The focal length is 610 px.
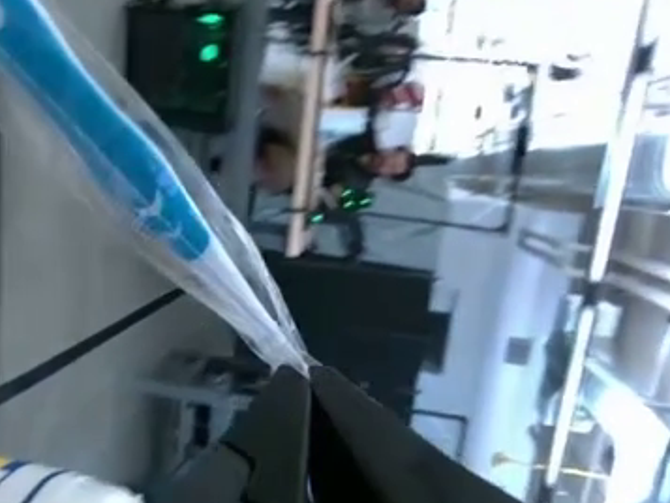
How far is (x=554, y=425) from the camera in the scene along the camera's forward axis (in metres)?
4.400

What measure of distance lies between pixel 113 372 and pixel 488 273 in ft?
9.879

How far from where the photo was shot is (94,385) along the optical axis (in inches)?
109.71

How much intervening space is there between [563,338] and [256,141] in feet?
8.987

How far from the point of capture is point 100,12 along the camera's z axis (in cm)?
244.6

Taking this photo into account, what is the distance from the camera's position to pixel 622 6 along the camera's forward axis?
4140 millimetres

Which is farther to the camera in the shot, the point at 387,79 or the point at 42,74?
the point at 387,79

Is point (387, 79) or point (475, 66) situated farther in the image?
point (475, 66)

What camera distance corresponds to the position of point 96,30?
8.020 feet

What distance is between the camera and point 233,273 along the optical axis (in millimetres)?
101

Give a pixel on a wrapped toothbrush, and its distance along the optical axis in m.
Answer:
(98, 152), 0.092 m

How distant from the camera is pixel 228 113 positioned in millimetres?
2802

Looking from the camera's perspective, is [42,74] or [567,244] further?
[567,244]

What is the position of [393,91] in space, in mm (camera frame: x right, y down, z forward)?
(312, -899, 3570)

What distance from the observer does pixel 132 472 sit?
11.152 ft

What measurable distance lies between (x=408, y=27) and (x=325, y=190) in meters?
1.188

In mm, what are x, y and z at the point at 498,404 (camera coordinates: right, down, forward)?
(1239, 1186, 4850)

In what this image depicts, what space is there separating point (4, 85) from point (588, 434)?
15.398 ft
